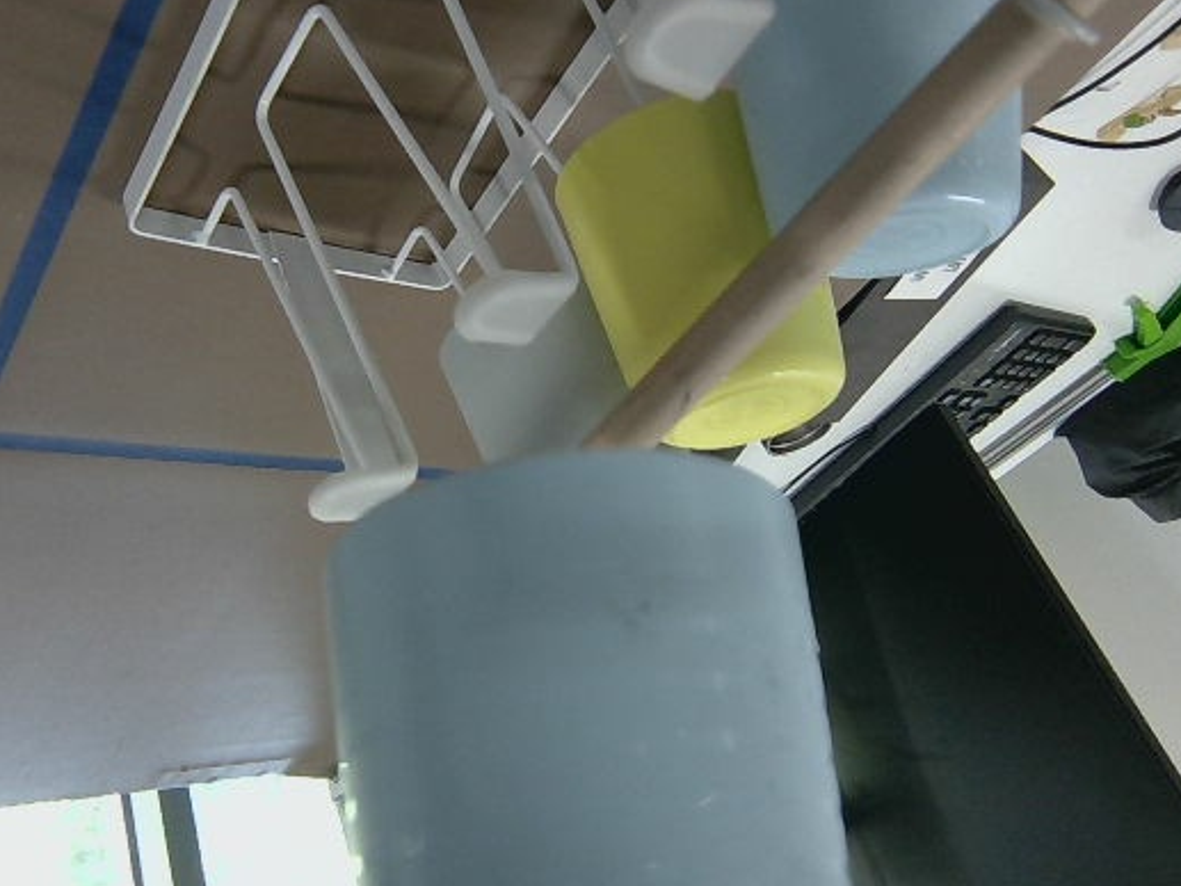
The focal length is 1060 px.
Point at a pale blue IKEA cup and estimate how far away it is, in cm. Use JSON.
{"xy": [583, 725], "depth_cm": 10.8}
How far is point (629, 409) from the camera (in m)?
0.24
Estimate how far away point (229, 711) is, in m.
0.72
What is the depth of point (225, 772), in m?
0.81
